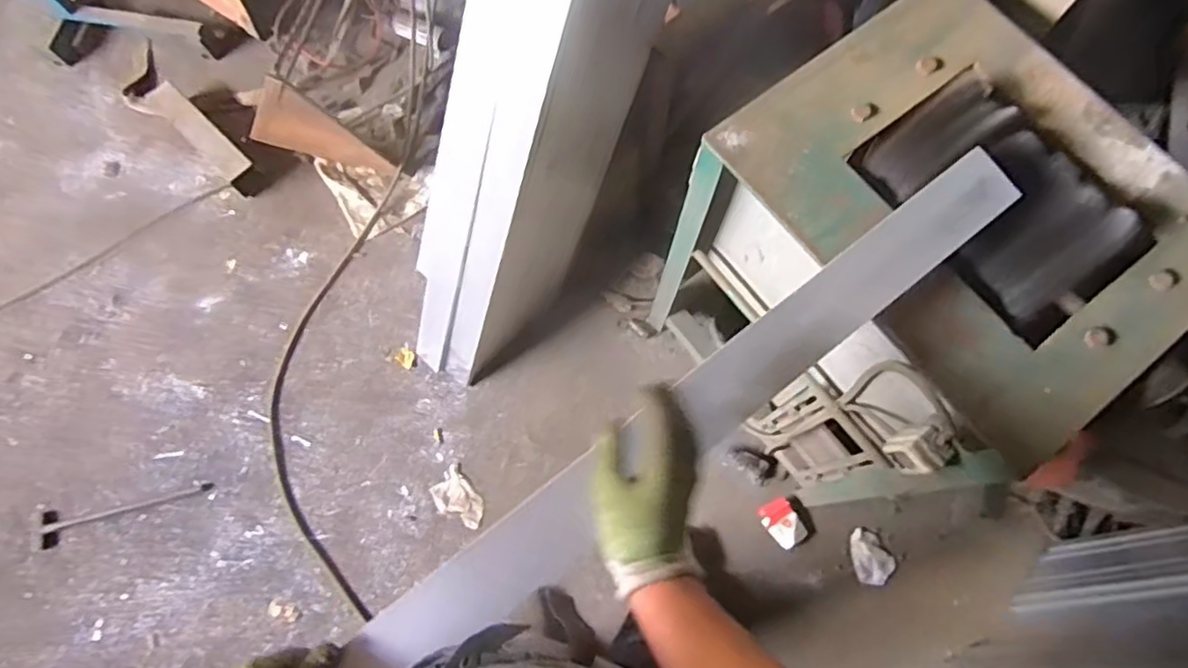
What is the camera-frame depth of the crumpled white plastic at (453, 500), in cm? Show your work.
Opposite edges: (444, 473), (480, 525)
Physical span across the view ~ 15.0 cm
Span in the image = sqrt((480 - 444)**2 + (525 - 473)**2) = 63 px
Focal length ~ 630 px
Depth = focal length * physical span / span in the image = 630 * 15.0 / 63 = 150.0 cm
